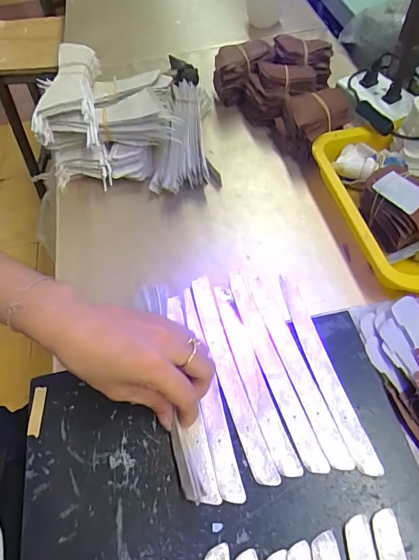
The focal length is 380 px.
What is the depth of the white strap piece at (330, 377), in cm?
33.8
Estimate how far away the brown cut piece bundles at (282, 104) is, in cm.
58.4
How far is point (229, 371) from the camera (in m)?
0.336
